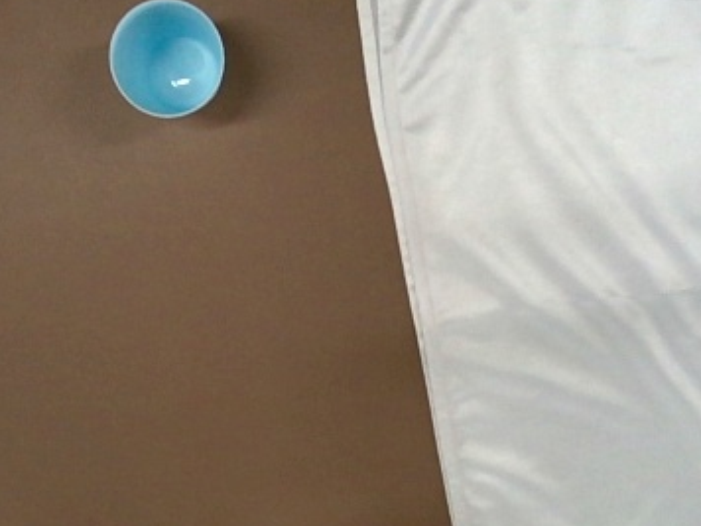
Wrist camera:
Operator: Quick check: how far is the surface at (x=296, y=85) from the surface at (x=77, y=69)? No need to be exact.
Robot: The distance of the surface at (x=296, y=85) from the surface at (x=77, y=69) is about 0.17 m.
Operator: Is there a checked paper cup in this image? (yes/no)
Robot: No
